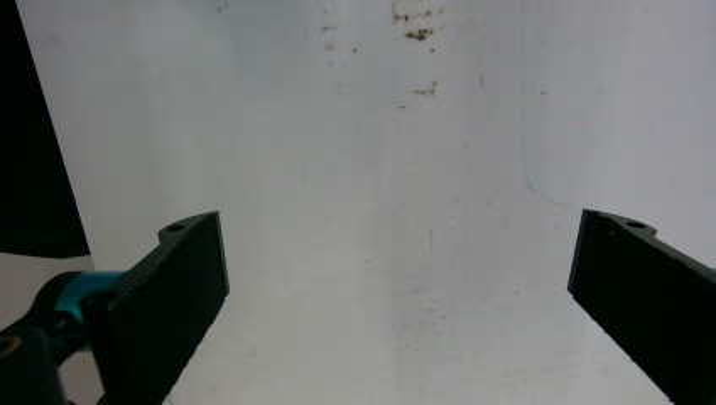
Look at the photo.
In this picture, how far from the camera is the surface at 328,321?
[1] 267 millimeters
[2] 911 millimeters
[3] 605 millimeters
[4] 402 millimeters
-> [1]
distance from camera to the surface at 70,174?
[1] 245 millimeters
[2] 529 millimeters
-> [1]
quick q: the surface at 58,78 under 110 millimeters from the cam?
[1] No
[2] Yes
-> [1]
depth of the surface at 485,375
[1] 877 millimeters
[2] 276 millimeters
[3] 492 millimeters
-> [2]
